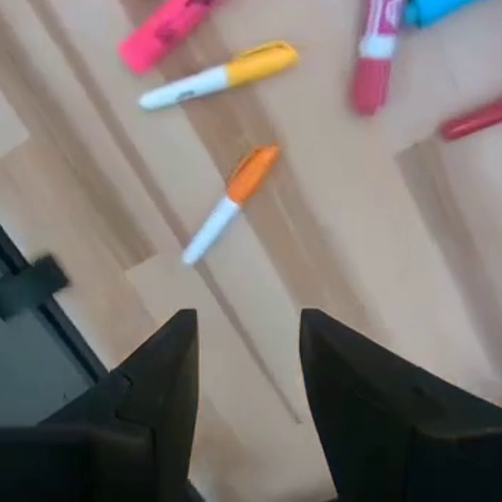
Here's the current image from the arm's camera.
The side-to-side move that centers the gripper on the yellow marker at (x=271, y=58) is one inch to the right.
The approach-axis offset between the TCP and the yellow marker at (x=271, y=58) is six inches.
The orange-capped marker at (x=246, y=181) lies ahead of the gripper tips, along the gripper axis, by six inches.
